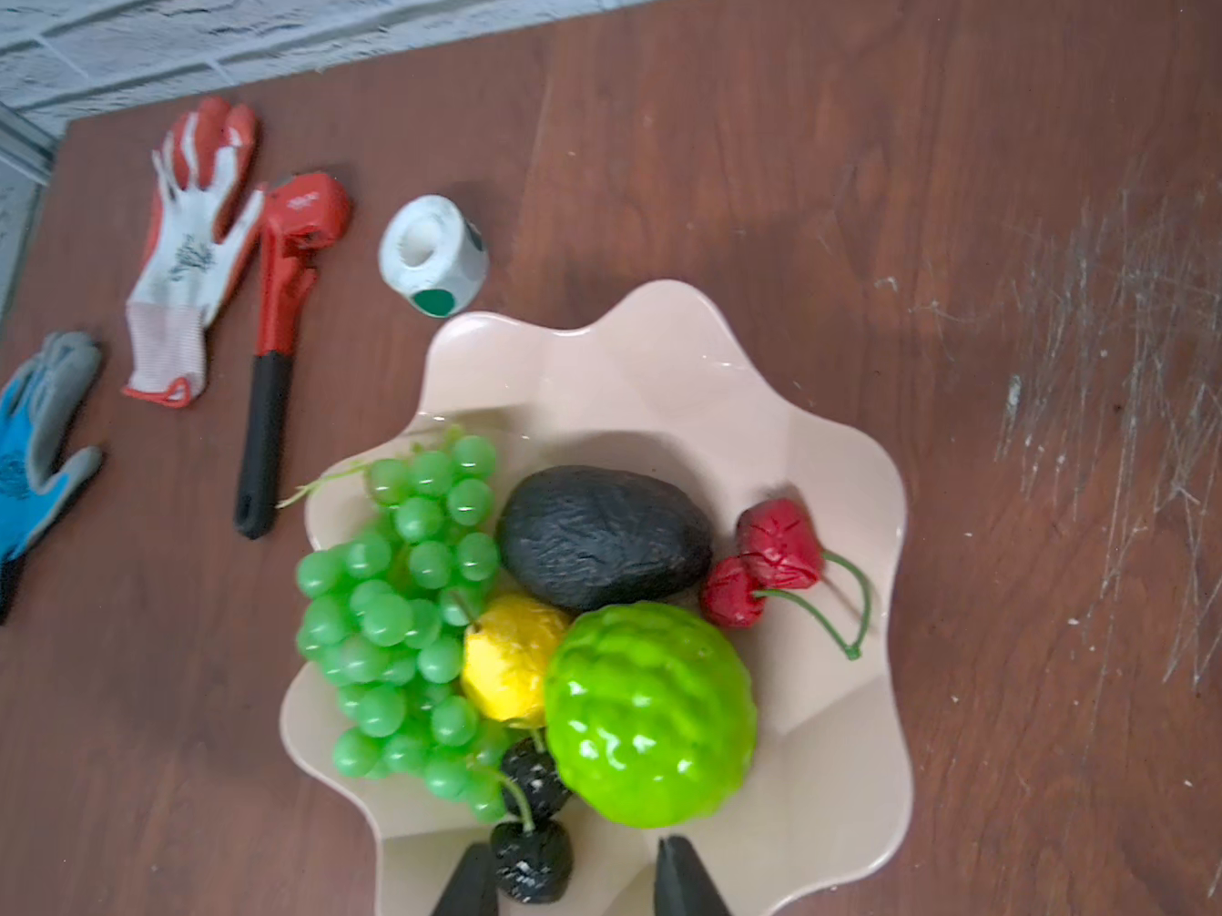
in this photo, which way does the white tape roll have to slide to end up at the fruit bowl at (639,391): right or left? right
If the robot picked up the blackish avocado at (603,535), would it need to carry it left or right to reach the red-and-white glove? left
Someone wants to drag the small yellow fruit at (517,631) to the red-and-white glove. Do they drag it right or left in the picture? left
